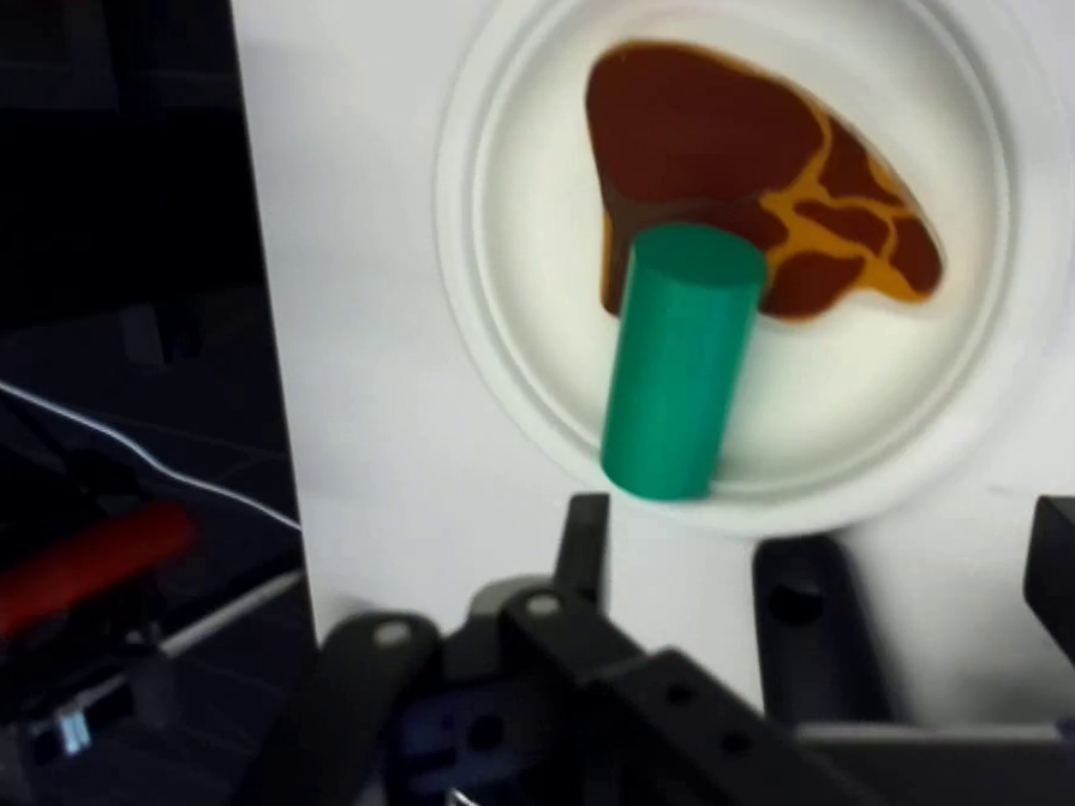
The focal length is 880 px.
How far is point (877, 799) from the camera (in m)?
0.078
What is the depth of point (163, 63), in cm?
108.3
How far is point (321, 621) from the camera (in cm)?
31.7
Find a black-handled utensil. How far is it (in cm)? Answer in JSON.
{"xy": [808, 624], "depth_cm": 22.5}
